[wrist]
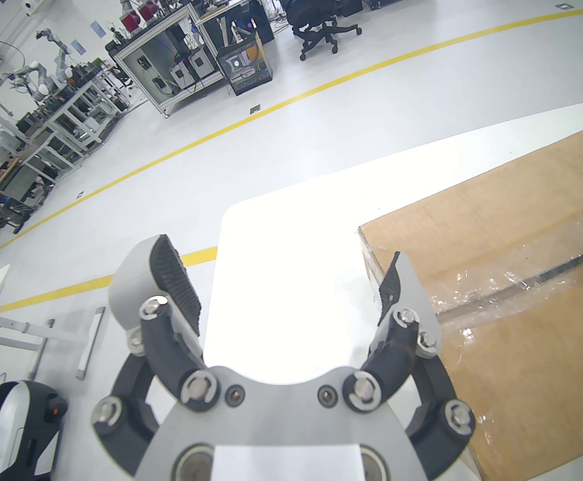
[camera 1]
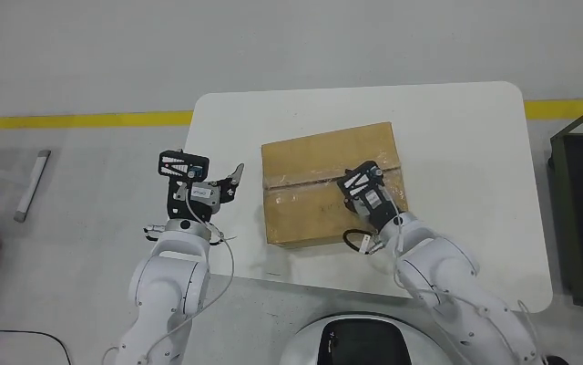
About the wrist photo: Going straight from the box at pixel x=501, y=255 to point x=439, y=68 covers 2.07 meters.
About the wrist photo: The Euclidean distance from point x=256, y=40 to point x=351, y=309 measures 2.75 meters.
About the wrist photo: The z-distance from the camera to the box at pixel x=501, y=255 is 0.19 meters.
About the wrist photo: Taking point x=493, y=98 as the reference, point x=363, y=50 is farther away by 0.76 meters.
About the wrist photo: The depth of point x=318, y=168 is 1.43 meters.
